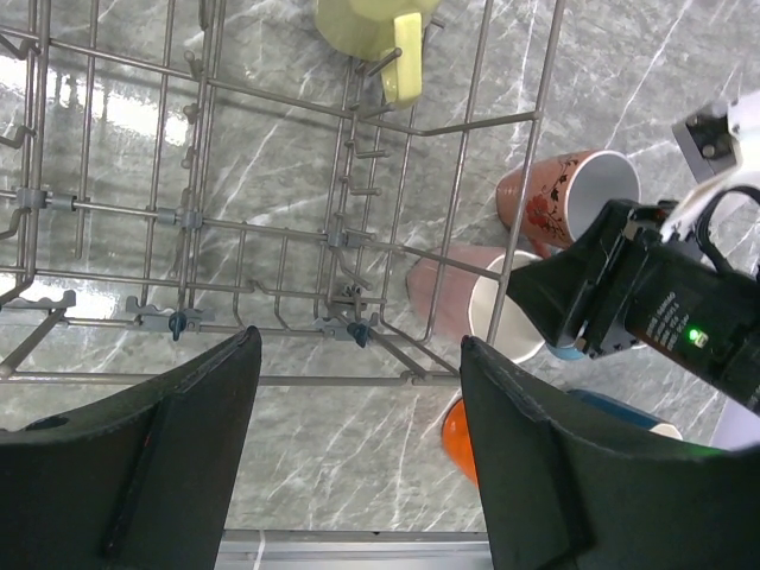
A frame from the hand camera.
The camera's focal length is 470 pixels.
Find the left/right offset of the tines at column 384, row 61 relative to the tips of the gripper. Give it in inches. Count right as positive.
0.3
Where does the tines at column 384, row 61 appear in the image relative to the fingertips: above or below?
above
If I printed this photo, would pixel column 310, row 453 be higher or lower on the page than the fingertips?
lower
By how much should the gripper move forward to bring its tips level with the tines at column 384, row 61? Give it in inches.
7.3
